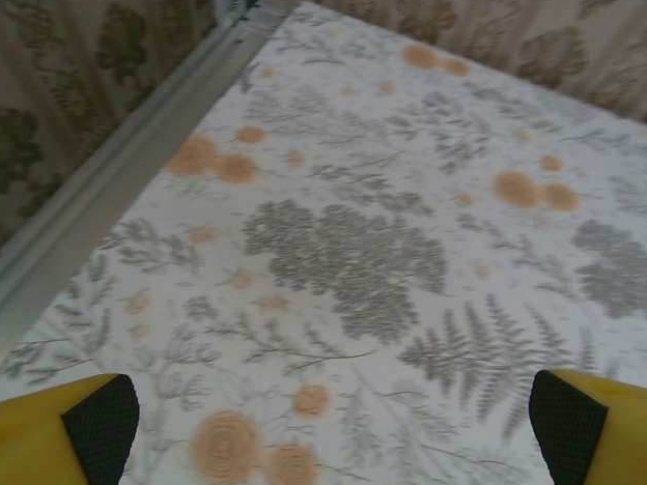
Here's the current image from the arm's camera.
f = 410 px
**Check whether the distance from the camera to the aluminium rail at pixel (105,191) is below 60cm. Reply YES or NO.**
YES.

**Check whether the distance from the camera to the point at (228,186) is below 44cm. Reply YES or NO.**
YES.

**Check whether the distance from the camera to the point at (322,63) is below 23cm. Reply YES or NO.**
NO.

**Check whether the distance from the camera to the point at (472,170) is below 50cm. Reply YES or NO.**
YES.

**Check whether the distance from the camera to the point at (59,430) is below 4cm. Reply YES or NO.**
NO.

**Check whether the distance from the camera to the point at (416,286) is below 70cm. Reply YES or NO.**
YES.

